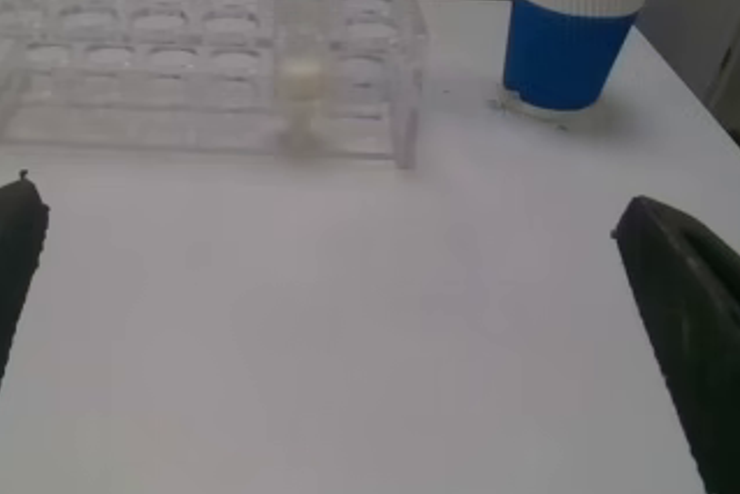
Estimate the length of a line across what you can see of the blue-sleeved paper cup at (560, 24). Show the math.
Actual size ≈ 6.3 cm
Edge pixels: (512, 19), (627, 32)
Size in pixels = √((627 - 512)² + (32 - 19)²) = 116 px
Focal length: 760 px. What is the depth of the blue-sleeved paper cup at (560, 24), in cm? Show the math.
Distance = focal length · actual size / size in pixels = 760 · 6.3 / 116 = 41.3 cm
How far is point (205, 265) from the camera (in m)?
0.347
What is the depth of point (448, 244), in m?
0.365
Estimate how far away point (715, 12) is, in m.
1.485
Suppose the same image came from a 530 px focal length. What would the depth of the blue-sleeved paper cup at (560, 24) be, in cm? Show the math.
Distance = focal length · actual size / size in pixels = 530 · 6.3 / 116 = 28.8 cm
